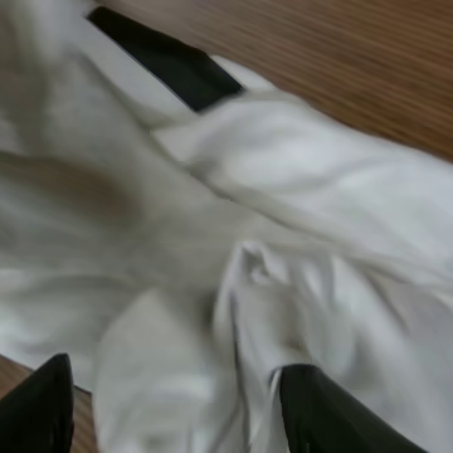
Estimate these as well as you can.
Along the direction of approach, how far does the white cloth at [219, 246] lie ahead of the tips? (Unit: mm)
The white cloth at [219, 246] is 87mm ahead.
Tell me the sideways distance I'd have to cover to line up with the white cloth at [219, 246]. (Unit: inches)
Something like 0.6in right.
